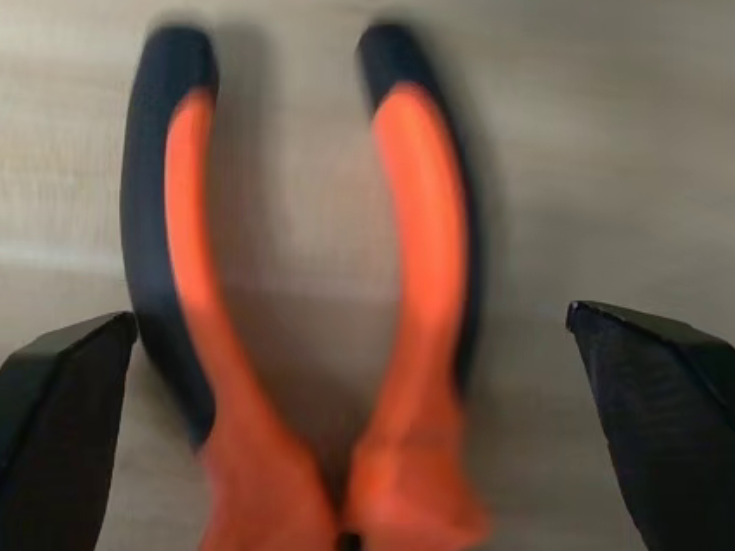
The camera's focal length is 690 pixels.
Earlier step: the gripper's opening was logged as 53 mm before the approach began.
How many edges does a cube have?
Twelve

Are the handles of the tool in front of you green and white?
No, they're orange and black

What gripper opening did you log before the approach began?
53 mm

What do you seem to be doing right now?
Reaching to grasp a hand tool

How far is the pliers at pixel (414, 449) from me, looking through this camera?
10.2 centimetres

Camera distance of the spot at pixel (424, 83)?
12.3 centimetres

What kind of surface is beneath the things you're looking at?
A light, wood-look surface

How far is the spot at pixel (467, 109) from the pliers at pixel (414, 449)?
6.7 centimetres

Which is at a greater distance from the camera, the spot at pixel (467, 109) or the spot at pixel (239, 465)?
The spot at pixel (467, 109)

